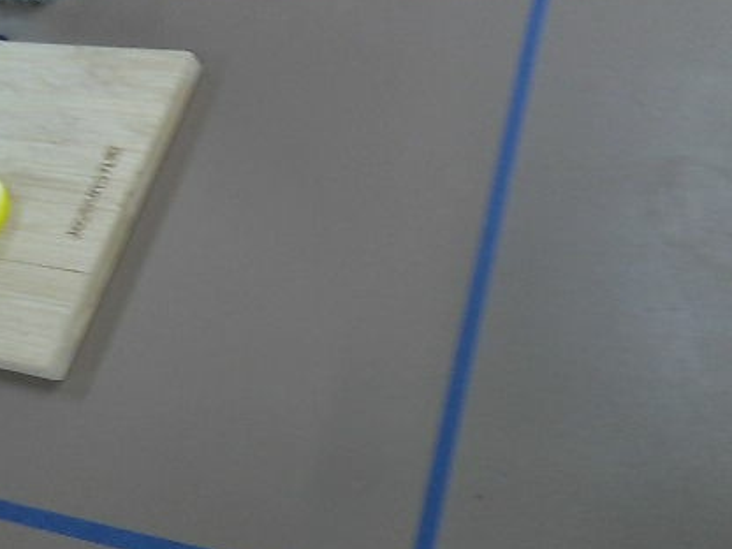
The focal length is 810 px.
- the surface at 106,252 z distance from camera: 49.8 centimeters
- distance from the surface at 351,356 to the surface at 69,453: 16.6 centimeters
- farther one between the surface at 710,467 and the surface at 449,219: the surface at 449,219
